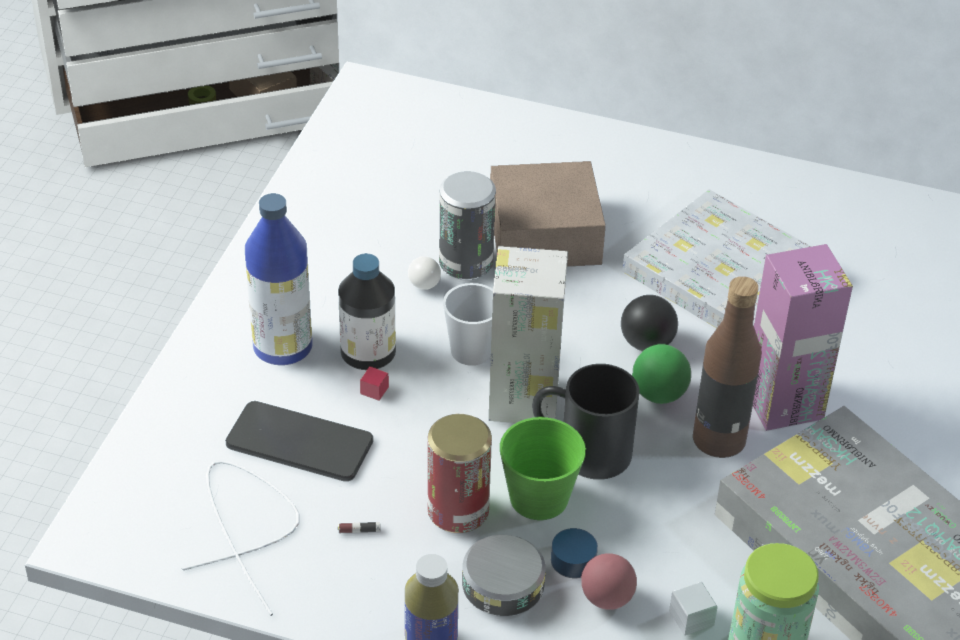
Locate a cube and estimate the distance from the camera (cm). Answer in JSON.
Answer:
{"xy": [693, 608], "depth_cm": 189.7}

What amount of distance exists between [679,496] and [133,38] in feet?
5.37

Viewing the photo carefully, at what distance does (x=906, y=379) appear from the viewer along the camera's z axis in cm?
218.3

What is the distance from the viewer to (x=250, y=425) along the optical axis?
2.10 metres

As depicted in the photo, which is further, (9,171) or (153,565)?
(9,171)

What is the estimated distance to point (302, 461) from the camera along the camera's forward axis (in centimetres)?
206.1

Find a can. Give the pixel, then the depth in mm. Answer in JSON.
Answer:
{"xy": [503, 575], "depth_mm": 1920}

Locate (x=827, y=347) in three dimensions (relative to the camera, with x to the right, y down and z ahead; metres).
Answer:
(0.376, 0.030, 2.048)

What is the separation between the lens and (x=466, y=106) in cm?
253.3

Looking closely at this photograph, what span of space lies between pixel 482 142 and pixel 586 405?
0.52 meters

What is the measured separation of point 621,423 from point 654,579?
16.8 centimetres

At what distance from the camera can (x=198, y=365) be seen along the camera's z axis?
2174 millimetres

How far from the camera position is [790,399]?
82.37 inches

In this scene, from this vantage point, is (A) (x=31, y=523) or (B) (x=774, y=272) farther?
(A) (x=31, y=523)

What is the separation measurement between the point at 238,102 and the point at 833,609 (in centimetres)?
182.5

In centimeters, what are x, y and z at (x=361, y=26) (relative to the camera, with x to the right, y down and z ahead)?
(-16.0, -39.5, 255.1)

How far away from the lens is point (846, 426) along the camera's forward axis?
2.05 meters

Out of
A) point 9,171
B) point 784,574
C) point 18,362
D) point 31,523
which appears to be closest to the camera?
point 784,574

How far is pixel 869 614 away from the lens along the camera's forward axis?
6.126ft
